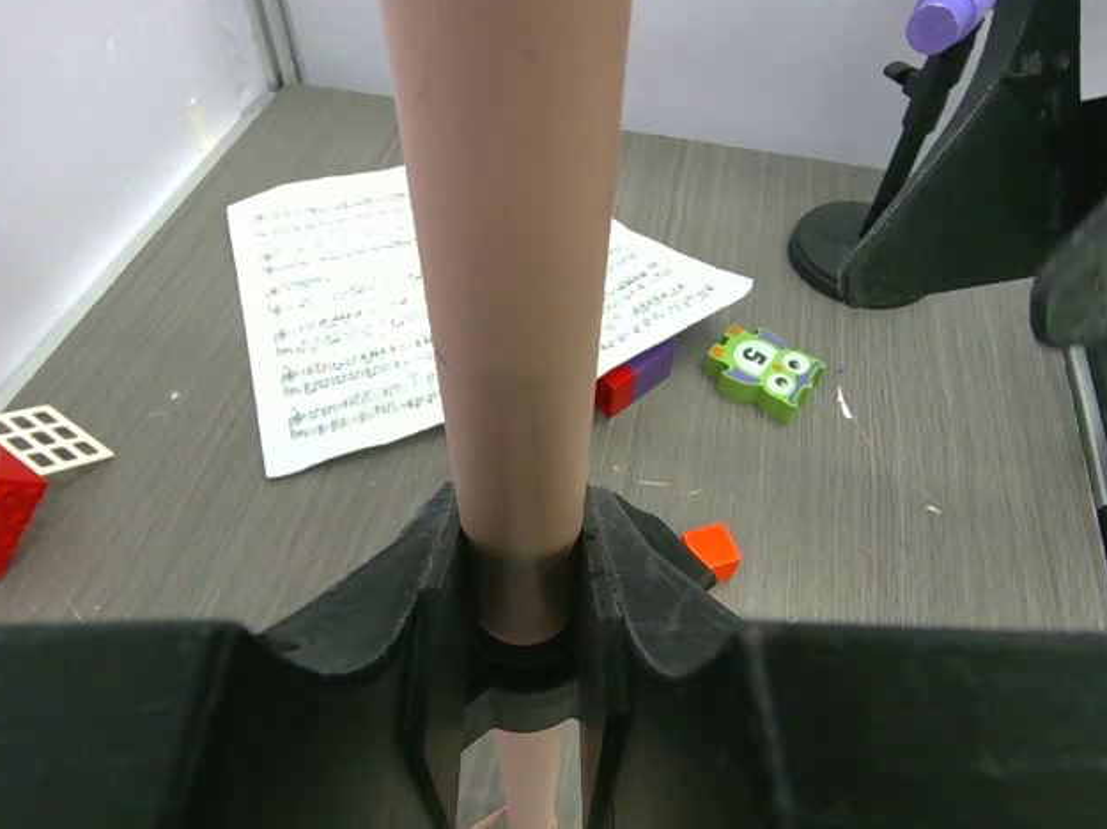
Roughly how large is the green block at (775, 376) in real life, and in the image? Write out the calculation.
Physical size ≈ 7.2 cm
Opposite edges: (712, 345), (810, 394)
Apparent size = √((810 - 712)² + (394 - 345)²) = 110 px
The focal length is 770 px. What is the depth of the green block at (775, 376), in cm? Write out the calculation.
Distance = focal length · physical size / apparent size = 770 · 7.2 / 110 = 50.4 cm
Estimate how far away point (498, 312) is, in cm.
7.2
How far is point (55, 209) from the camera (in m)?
0.555
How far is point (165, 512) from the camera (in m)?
0.464
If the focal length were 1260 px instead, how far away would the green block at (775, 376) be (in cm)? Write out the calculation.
Distance = focal length · physical size / apparent size = 1260 · 7.2 / 110 = 82.5 cm
